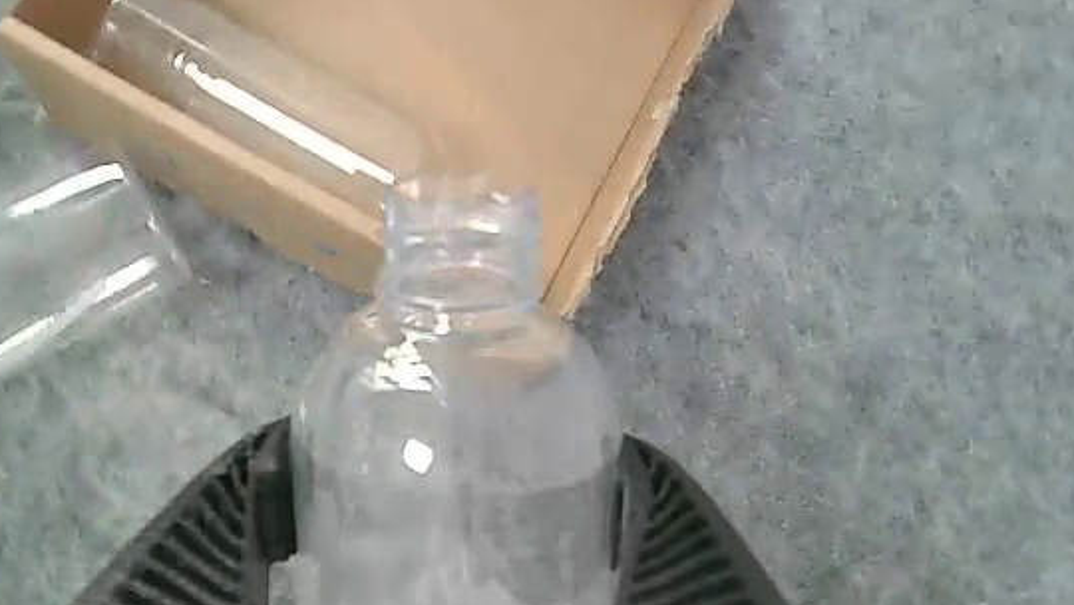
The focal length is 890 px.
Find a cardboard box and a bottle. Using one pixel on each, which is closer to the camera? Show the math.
Cardboard box: at (537, 28), depth ≈ 30.5 cm
Bottle: at (458, 426), depth ≈ 11.7 cm
Depths: 11.7 < 30.5
Answer: bottle
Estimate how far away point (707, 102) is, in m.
0.30
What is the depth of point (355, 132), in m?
0.28
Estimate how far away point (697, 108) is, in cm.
30.3
